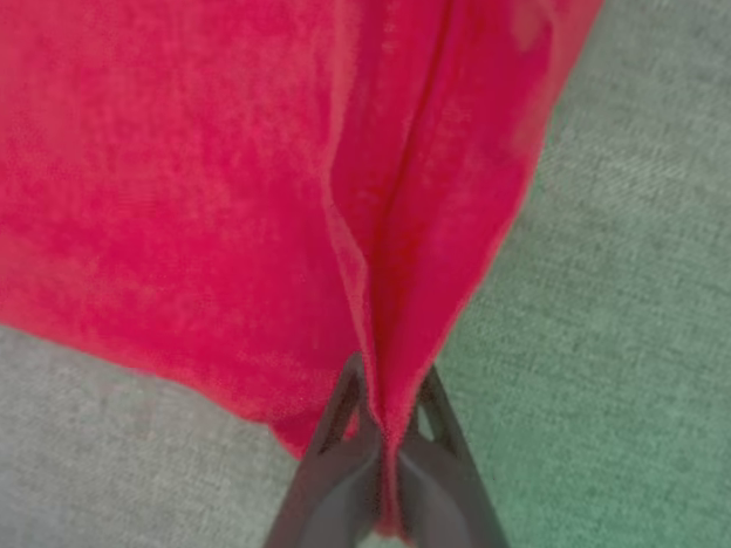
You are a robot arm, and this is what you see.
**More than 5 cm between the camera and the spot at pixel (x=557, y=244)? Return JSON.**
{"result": true}

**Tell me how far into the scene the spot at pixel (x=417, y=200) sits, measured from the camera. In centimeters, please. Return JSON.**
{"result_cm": 9.9}

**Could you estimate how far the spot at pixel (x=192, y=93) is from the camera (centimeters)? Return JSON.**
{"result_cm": 10.8}

